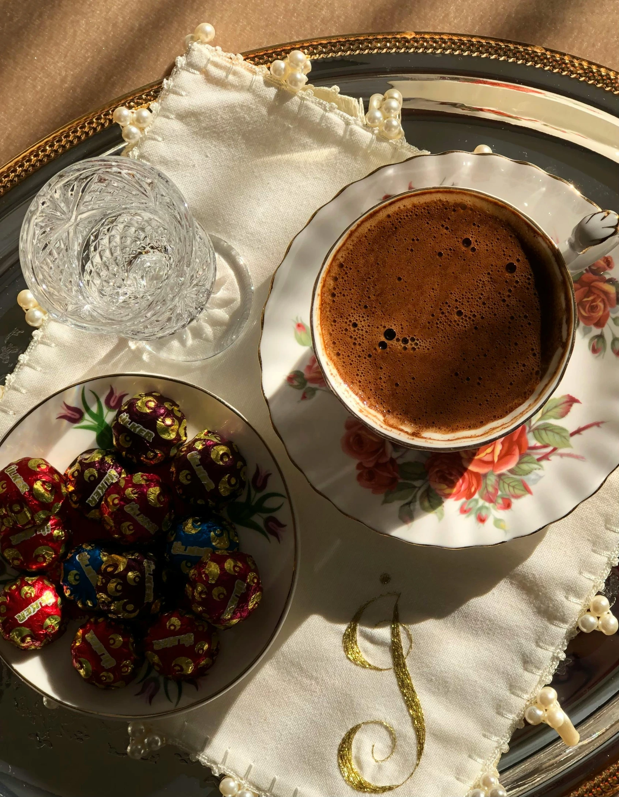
the red foil wrapped chocolate ball seen at (224,587) width: 2.0 cm
true width of the turkish coffee in cup seen at (444,317): 6.7 cm
the red foil wrapped chocolate ball seen at (224,587) depth from viewpoint: 28.0 cm
